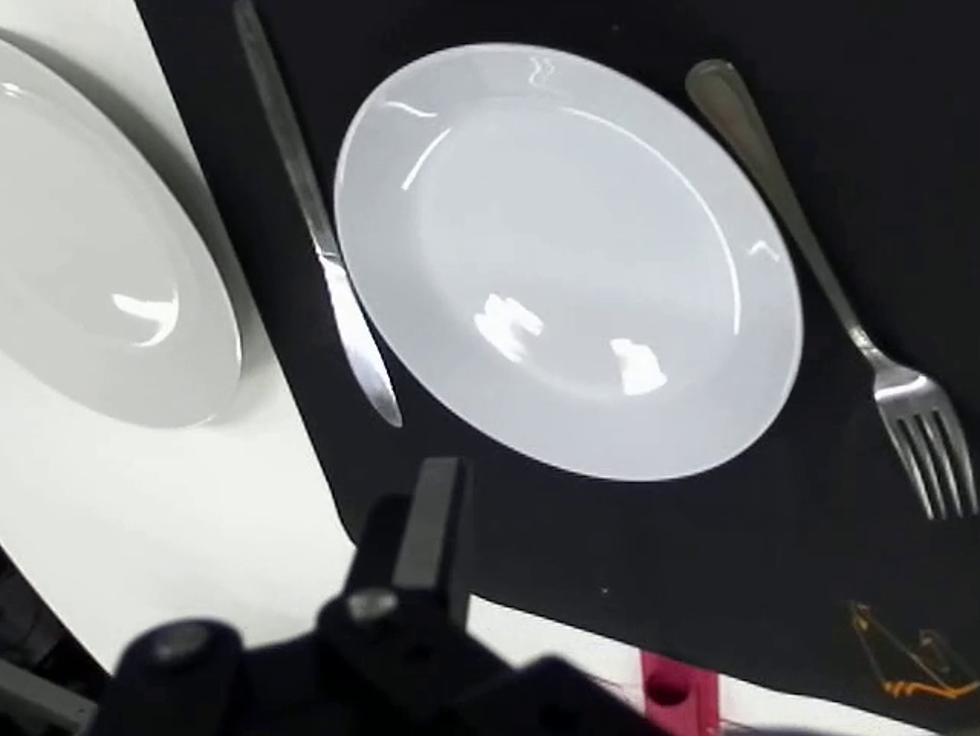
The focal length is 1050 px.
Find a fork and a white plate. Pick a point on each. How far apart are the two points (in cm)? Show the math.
Fork: pixel (911, 404), depth: about 37.1 cm
White plate: pixel (566, 251), depth: about 40.1 cm
Gap across the image: about 13.5 cm
Depth gap = 40.1 - 37.1 = 3.0 cm
Total distance = sqrt(gap across the image^2 + depth gap^2) = sqrt(13.5^2 + 3.0^2) = 13.8 cm
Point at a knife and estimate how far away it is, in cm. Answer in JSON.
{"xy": [361, 351], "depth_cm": 50.1}
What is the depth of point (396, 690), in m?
0.100
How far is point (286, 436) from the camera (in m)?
0.584
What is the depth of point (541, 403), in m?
0.455
